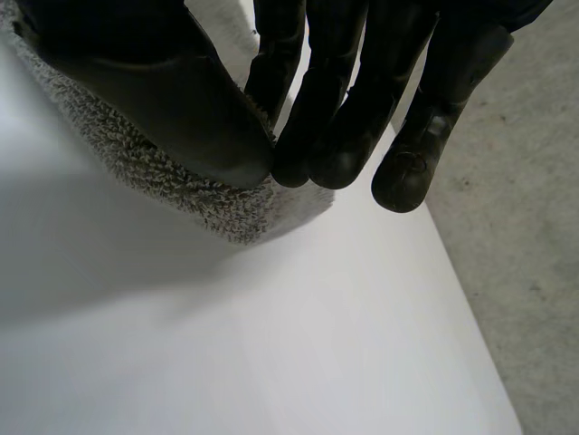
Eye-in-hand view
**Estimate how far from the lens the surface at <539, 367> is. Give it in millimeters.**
about 584 mm

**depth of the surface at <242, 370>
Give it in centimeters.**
about 19.9 cm

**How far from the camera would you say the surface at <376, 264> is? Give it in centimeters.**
about 39.1 cm

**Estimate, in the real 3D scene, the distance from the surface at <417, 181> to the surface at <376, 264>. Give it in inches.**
about 11.7 in

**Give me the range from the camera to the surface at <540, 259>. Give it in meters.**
about 0.570 m

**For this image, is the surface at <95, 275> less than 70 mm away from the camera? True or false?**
false

